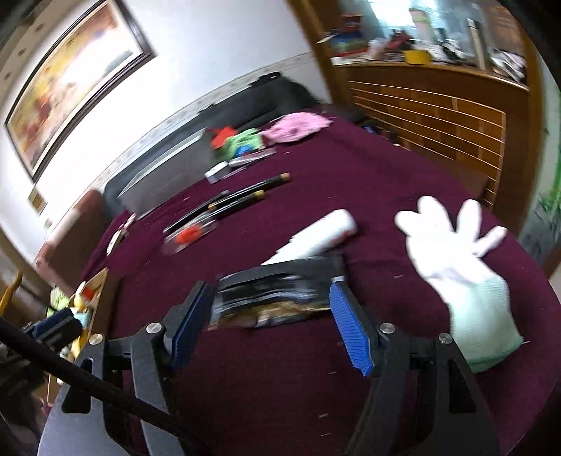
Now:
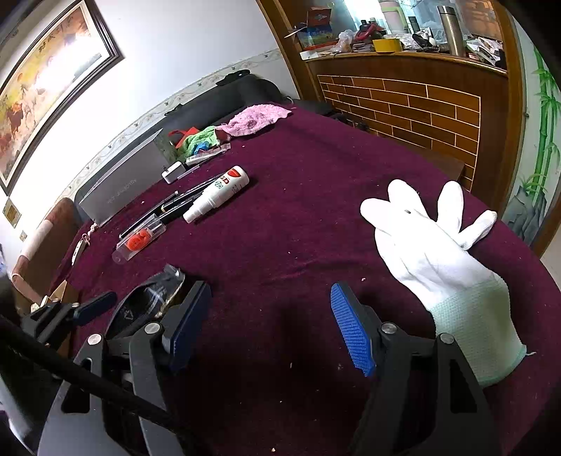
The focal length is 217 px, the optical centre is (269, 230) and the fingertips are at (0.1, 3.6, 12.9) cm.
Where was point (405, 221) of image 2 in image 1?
[433, 232]
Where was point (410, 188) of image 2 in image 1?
[436, 204]
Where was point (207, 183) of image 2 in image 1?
[258, 185]
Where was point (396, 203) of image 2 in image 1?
[425, 216]
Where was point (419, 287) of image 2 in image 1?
[441, 284]
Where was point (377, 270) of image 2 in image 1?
[409, 270]
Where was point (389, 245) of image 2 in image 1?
[420, 250]
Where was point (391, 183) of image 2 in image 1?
[420, 199]
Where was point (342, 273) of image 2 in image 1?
[380, 272]
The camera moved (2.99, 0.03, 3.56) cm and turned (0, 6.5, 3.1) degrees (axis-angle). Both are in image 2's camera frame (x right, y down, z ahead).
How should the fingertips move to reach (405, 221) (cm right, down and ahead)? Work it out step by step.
In image 1: (433, 232)
Lens distortion: too large to triangulate
Estimated depth: about 12.3 cm
Right of the camera: about 9.1 cm
Down from the camera: about -0.6 cm
Offset = (right, down, depth) - fingertips = (9.1, -0.6, 12.3) - (0.1, 3.6, 12.9) = (9.0, -4.2, -0.6) cm
Between the fingers? no
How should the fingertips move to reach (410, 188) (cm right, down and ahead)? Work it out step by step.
In image 1: (436, 204)
Lens distortion: too large to triangulate
Estimated depth: about 15.1 cm
Right of the camera: about 11.8 cm
Down from the camera: about -3.5 cm
Offset = (right, down, depth) - fingertips = (11.8, -3.5, 15.1) - (0.1, 3.6, 12.9) = (11.7, -7.1, 2.2) cm
Between the fingers? no
